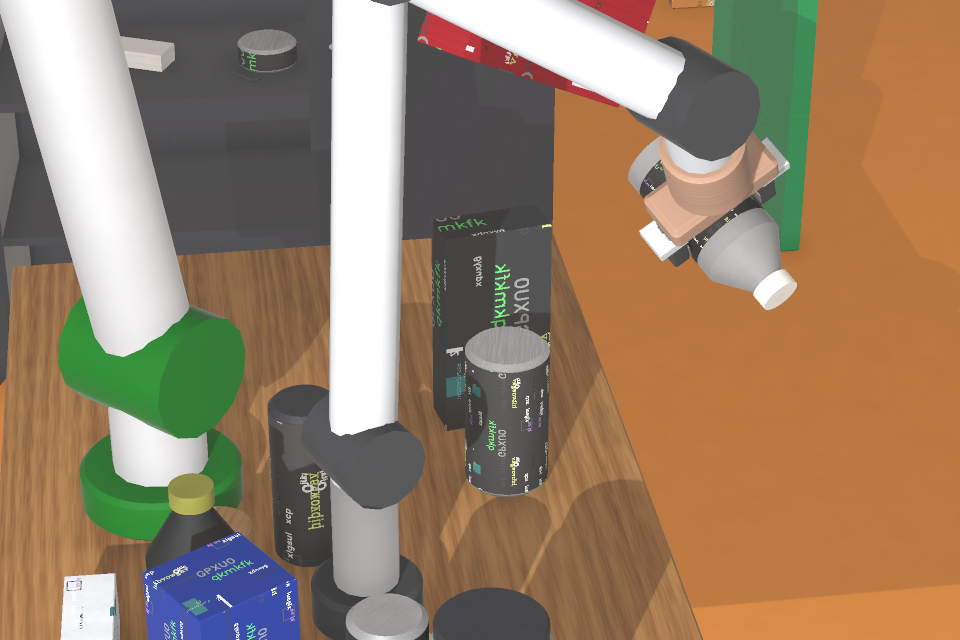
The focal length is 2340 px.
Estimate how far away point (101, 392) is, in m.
1.760
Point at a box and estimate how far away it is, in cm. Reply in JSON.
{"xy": [484, 290], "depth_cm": 187.2}
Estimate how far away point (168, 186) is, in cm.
351.2
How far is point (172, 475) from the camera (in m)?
1.793
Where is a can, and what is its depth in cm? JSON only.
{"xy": [298, 481], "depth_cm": 172.0}
